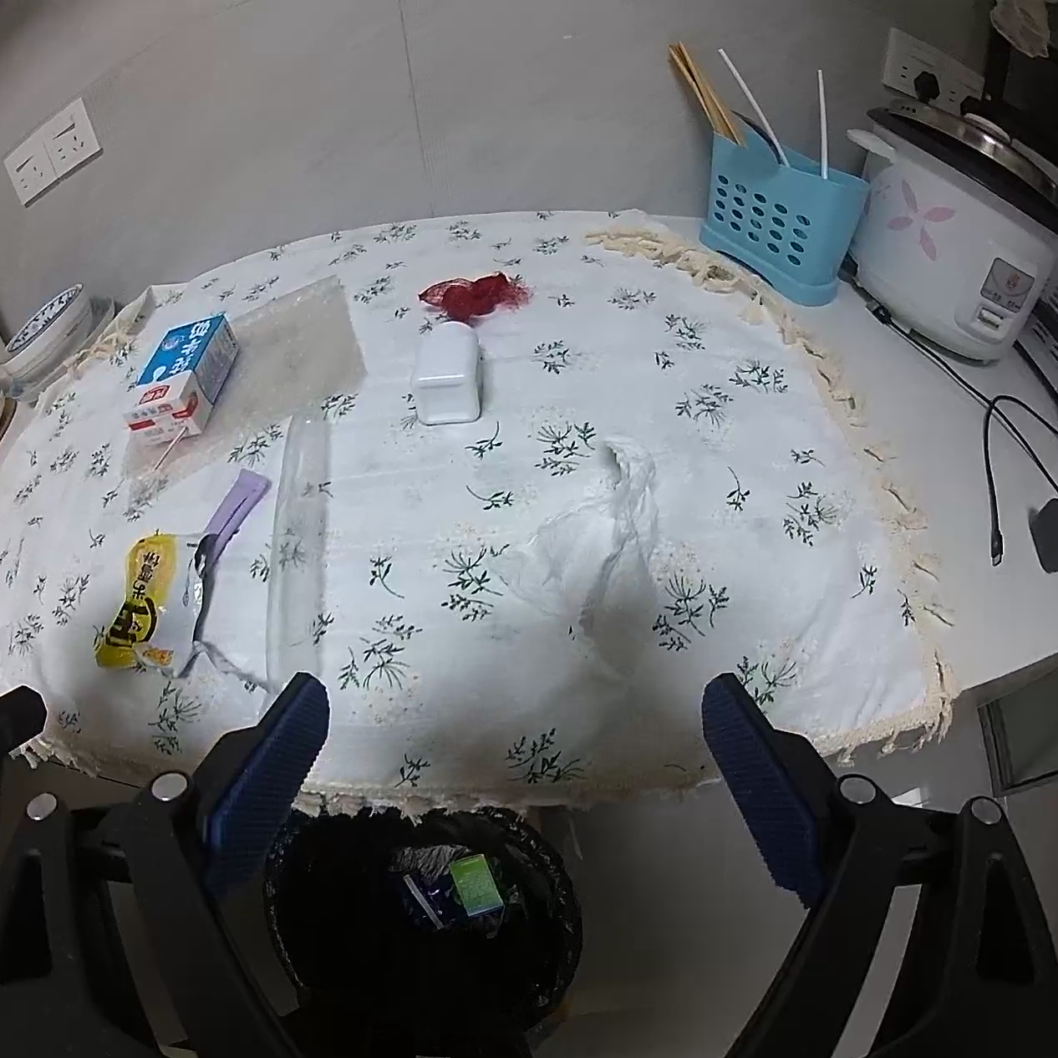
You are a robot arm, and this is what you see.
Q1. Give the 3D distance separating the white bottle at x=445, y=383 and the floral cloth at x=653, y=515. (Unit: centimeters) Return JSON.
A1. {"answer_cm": 14.6}

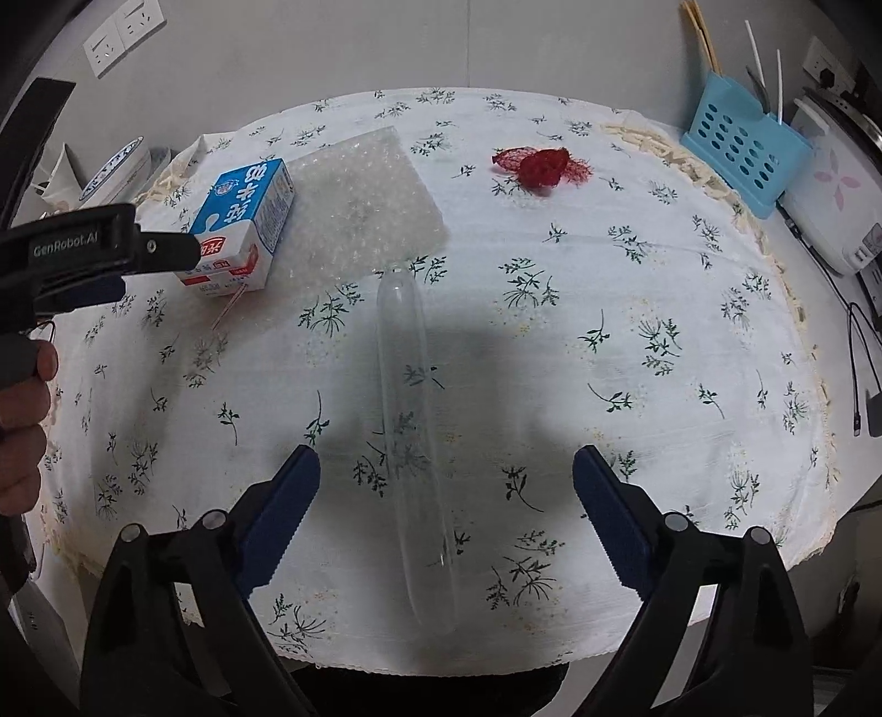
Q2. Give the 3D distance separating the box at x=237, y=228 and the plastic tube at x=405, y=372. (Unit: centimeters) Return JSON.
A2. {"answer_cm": 15.1}

